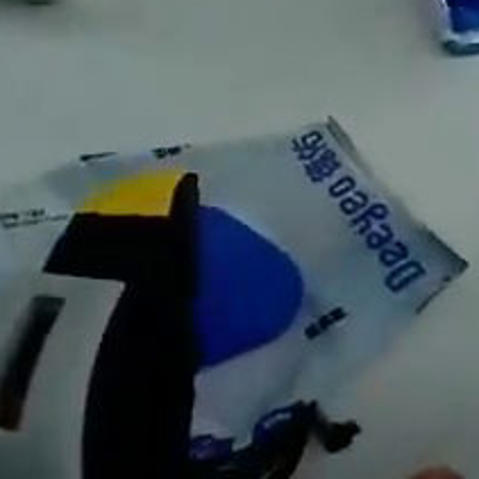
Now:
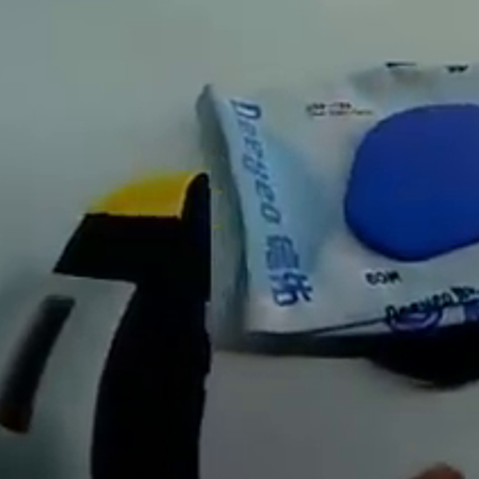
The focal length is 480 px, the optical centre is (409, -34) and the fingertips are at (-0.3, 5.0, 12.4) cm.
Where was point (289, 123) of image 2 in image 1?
out of view
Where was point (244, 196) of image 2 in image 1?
out of view
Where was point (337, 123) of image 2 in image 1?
[31, 234]
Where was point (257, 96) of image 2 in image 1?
out of view
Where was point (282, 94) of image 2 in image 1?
out of view
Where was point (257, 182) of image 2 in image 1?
out of view
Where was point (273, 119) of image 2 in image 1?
out of view
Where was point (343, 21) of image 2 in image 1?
[54, 103]
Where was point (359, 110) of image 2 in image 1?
[55, 215]
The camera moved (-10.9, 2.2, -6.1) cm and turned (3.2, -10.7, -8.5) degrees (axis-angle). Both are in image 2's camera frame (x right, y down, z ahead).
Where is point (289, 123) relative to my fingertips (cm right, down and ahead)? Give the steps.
In image 1: out of view, so can't triangulate
Depth ≈ 19.8 cm
Right of the camera ≈ -5.3 cm
Down from the camera ≈ 6.9 cm
Offset = (right, down, depth) − fingertips = (-5.3, 6.9, 19.8) − (-0.3, 5.0, 12.4) = (-5.0, 1.9, 7.4) cm
Would closing now pinch that exact spot? no
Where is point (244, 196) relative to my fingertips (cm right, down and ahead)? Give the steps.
In image 1: out of view, so can't triangulate
Depth ≈ 15.1 cm
Right of the camera ≈ -5.9 cm
Down from the camera ≈ 8.3 cm
Offset = (right, down, depth) − fingertips = (-5.9, 8.3, 15.1) − (-0.3, 5.0, 12.4) = (-5.6, 3.3, 2.7) cm
Would closing now pinch that exact spot? no
